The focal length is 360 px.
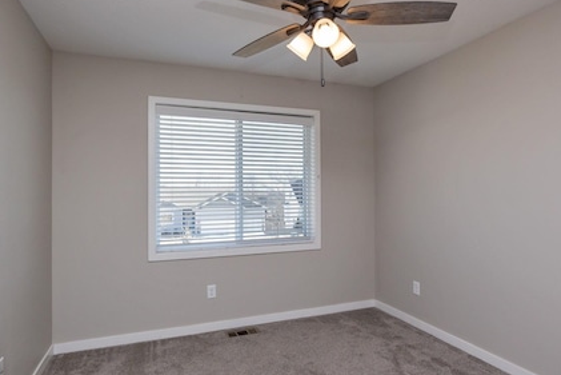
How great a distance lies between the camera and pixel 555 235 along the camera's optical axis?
2.25m

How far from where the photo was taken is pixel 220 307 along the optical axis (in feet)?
11.1

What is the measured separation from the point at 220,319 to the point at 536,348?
2554 millimetres

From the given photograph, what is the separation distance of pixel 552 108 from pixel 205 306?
311cm

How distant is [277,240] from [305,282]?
0.53 metres

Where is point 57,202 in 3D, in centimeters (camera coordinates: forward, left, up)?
(300, 182, -14)

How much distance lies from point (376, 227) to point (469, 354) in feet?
5.25

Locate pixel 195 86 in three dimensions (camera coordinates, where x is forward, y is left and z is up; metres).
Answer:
(3.44, 0.78, 0.91)

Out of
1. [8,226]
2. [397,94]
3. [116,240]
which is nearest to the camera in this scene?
[8,226]

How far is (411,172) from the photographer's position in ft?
11.6

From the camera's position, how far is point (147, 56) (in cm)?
321

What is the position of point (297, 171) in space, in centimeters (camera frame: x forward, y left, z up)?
(385, -19, 15)

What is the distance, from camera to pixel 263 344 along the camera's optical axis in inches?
118

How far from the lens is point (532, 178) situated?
242 cm

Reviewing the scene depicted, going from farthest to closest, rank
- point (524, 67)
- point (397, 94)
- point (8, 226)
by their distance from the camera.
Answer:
point (397, 94) → point (524, 67) → point (8, 226)

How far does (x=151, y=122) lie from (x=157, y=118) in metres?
0.09

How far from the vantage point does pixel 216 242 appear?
349 cm

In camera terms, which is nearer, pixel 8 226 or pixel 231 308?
pixel 8 226

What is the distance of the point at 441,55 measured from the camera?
321 centimetres

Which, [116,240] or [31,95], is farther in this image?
[116,240]

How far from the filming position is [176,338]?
3166 millimetres

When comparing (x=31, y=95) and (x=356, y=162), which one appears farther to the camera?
(x=356, y=162)

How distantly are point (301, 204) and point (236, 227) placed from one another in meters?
0.75
